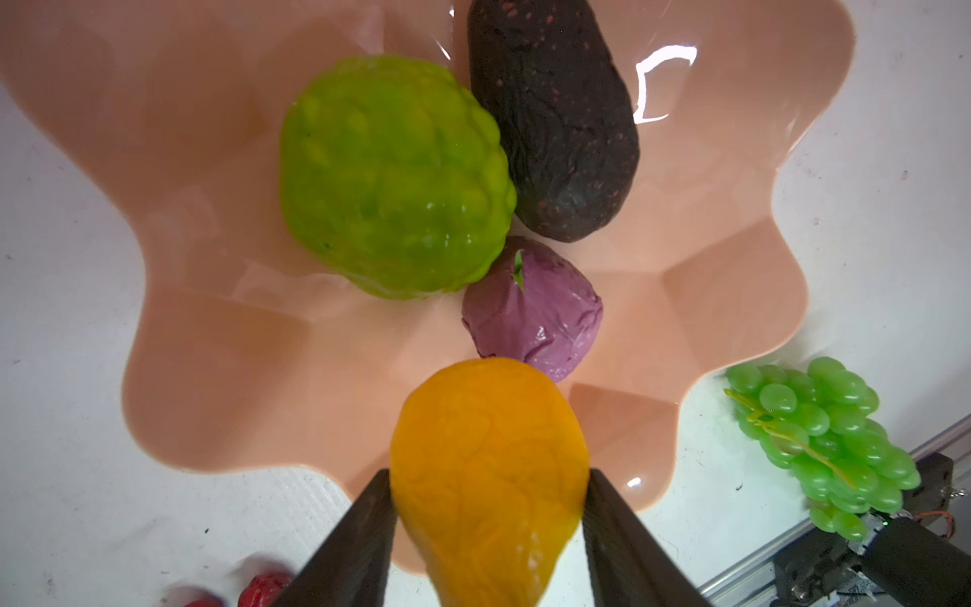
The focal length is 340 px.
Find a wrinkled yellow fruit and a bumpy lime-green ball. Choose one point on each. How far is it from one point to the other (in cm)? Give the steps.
Wrinkled yellow fruit: pixel (490, 458), depth ≈ 7.4 cm
Bumpy lime-green ball: pixel (399, 192), depth ≈ 8.9 cm
Difference in the image plane ≈ 6.3 cm
Depth difference = 8.9 - 7.4 = 1.5 cm
Total distance = sqrt(difference in the image plane^2 + depth difference^2) = sqrt(6.3^2 + 1.5^2) = 6.5 cm
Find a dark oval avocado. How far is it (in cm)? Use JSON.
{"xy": [547, 83], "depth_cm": 10.8}
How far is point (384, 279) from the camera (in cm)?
10.5
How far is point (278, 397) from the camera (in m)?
0.122
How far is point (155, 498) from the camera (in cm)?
16.5
